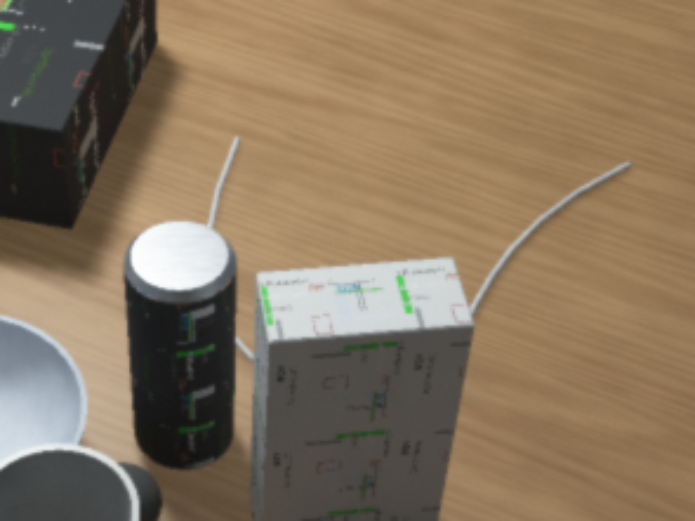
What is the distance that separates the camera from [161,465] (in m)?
0.756

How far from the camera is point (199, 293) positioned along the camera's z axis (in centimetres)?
66.8

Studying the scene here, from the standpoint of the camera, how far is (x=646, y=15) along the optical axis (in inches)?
42.10

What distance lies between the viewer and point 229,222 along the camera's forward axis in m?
0.894

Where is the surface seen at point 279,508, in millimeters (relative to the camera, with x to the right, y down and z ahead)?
(-32, 116, 687)

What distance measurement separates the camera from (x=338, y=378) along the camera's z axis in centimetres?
62.8

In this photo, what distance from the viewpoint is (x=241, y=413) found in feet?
2.589

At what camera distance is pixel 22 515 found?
65.4 cm

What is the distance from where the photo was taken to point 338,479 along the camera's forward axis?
679 millimetres

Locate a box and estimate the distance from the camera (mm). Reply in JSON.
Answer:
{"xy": [354, 409], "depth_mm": 644}
